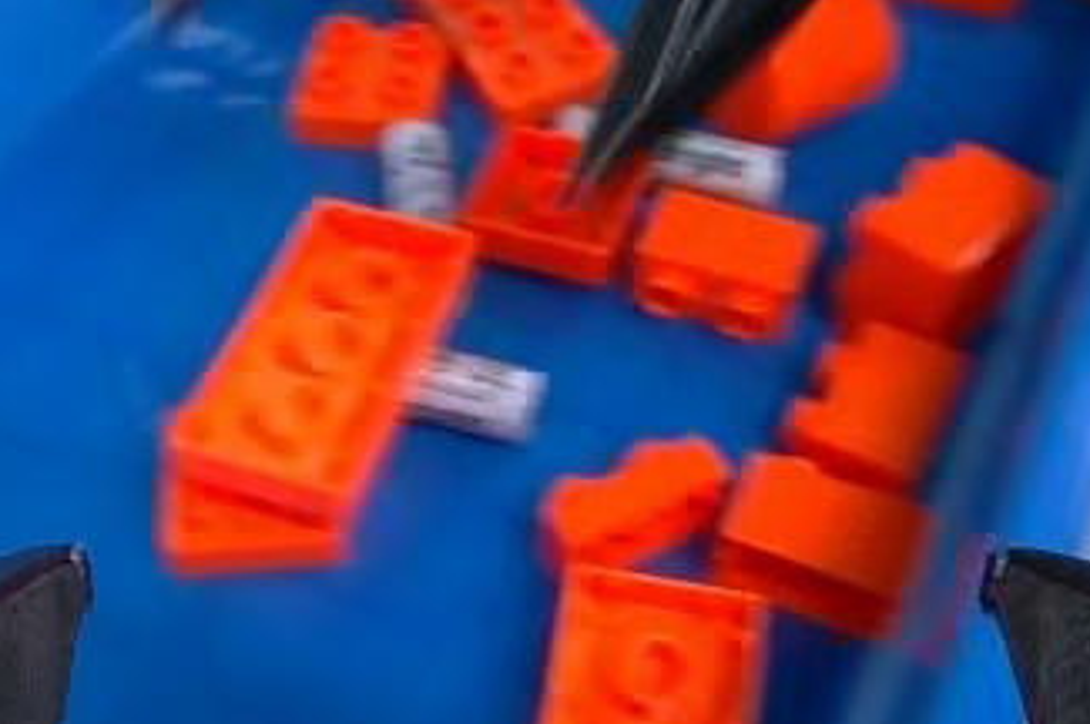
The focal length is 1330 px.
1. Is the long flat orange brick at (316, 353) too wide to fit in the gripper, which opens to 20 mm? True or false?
true
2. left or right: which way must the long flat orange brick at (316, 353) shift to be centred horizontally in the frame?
right
